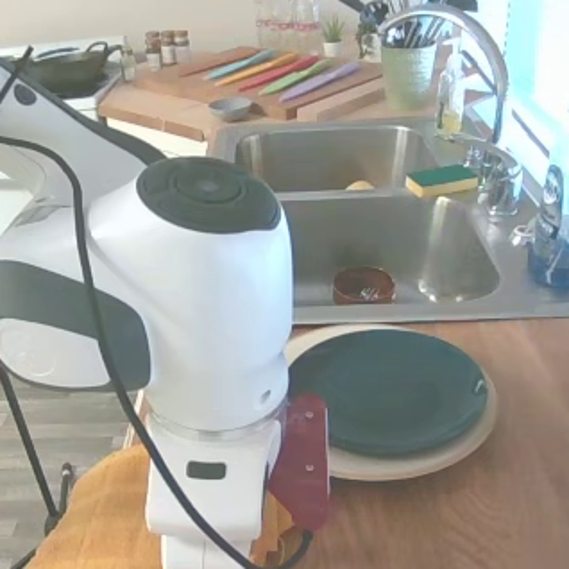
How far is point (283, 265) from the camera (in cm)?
34.2
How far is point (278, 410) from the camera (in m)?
0.402
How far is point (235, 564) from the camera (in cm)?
38.4
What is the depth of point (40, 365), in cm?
37.0
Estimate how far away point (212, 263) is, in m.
0.323
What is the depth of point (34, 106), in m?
0.426
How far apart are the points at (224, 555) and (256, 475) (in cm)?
4.8
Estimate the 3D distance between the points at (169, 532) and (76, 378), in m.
0.099
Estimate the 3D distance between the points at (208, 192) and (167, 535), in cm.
19.3
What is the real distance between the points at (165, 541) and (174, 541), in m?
0.005
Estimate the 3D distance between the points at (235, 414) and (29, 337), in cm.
11.8
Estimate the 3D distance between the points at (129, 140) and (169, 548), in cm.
25.4
